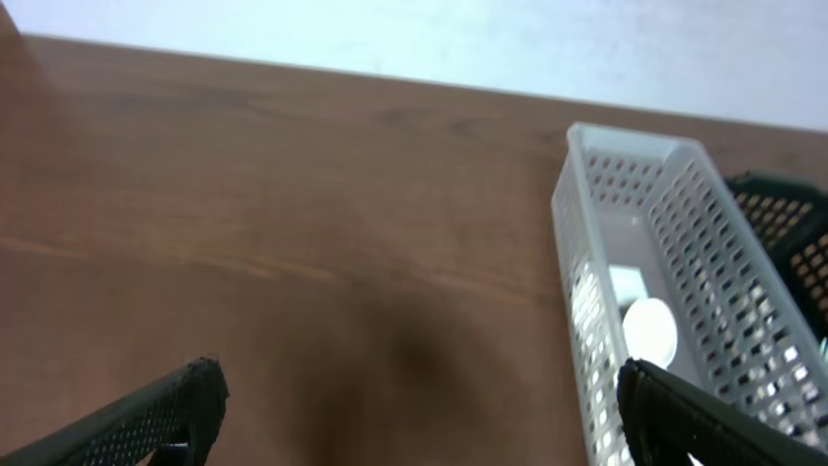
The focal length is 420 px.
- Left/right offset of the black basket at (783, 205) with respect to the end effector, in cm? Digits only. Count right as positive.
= 33
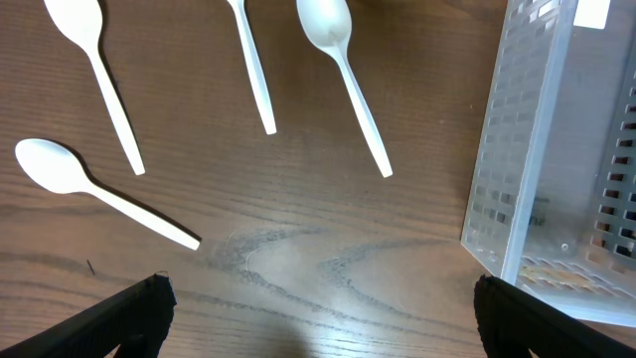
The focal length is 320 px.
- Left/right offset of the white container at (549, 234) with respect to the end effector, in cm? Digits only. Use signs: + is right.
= 20
